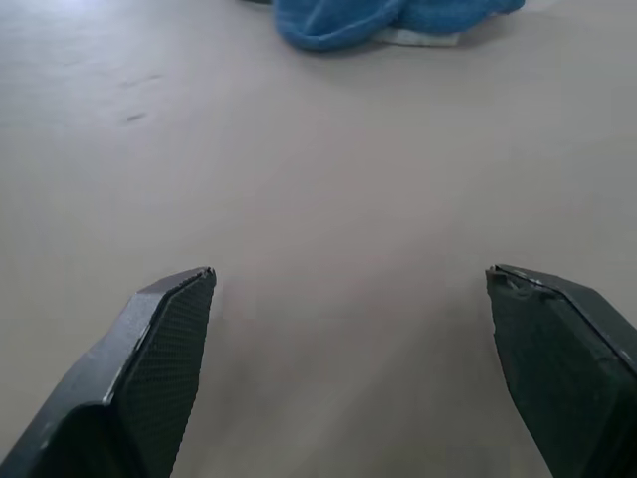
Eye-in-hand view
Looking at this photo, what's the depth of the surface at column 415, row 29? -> about 20.0 cm
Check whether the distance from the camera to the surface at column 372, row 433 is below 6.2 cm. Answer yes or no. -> no
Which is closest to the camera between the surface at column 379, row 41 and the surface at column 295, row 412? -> the surface at column 295, row 412
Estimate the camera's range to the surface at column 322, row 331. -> about 10.3 cm
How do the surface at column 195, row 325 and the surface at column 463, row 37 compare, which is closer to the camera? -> the surface at column 195, row 325
